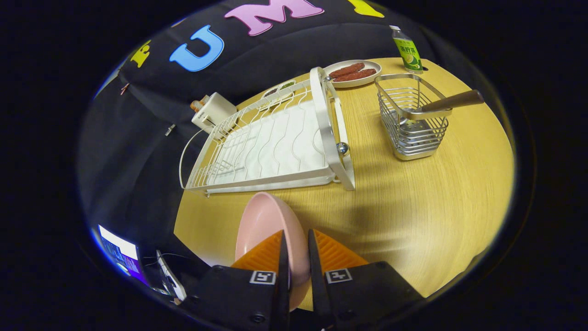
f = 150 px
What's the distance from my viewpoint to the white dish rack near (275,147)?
Approximately 0.325 m
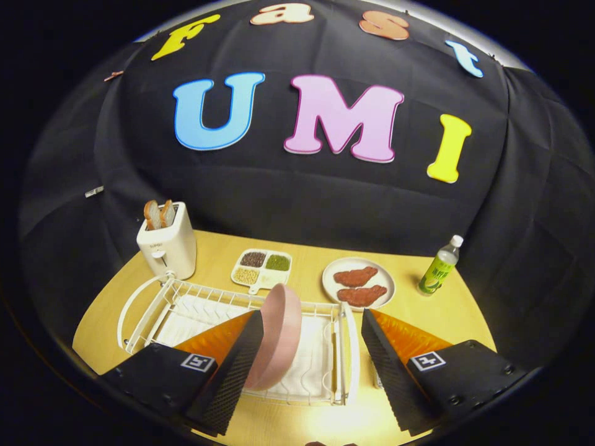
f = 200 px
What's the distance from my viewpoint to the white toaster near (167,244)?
Approximately 0.405 m
